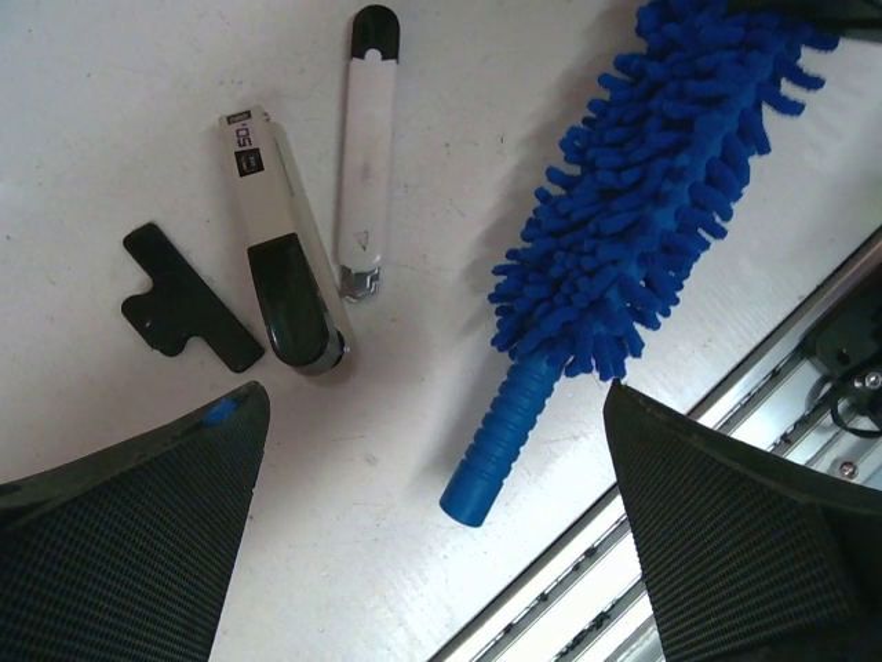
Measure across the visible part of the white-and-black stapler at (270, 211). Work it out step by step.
Physical span ≈ 14.5 cm
Endpoints: (239, 112), (321, 373)
Span in pixels = √((321 − 239)² + (373 − 112)²) = 274 px
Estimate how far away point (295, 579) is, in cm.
29.7
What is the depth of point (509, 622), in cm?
29.6
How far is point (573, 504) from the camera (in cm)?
30.1
